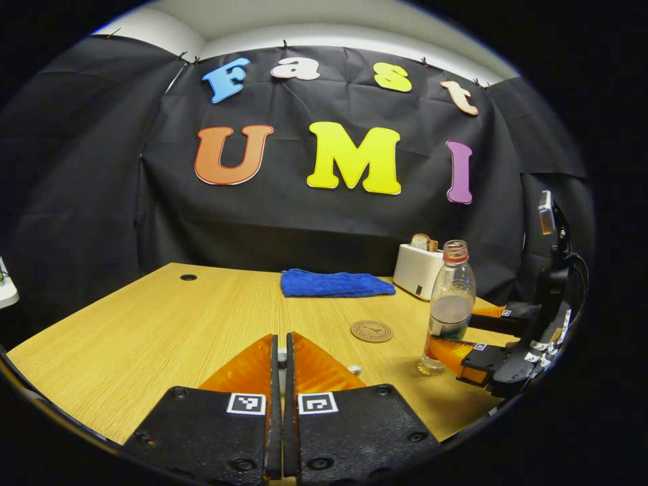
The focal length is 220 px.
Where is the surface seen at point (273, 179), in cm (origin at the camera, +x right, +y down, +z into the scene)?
(-17.2, -25.6, 71.2)

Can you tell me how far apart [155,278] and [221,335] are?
0.369 m

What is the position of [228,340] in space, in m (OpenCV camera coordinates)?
(-0.154, 0.189, 0.303)

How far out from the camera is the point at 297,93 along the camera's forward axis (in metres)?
0.694

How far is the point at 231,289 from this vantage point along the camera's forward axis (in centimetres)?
53.3

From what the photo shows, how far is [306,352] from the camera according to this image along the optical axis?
0.118m

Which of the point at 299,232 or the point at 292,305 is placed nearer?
the point at 292,305

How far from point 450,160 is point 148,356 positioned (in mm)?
1123

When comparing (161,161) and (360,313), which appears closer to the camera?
(360,313)

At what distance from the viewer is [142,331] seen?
241 mm

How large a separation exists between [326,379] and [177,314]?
15.56 inches

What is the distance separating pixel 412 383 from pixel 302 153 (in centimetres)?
79.1

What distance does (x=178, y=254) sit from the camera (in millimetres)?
708

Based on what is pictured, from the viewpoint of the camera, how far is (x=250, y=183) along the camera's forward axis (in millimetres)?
704

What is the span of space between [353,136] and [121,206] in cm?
94.1

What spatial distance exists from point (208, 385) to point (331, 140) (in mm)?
821

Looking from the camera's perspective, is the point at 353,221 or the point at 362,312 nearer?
the point at 362,312

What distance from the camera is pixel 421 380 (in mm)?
240

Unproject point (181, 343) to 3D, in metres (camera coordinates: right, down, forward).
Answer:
(-0.221, 0.186, 0.254)

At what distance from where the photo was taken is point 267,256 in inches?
28.64

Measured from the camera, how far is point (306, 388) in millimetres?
79
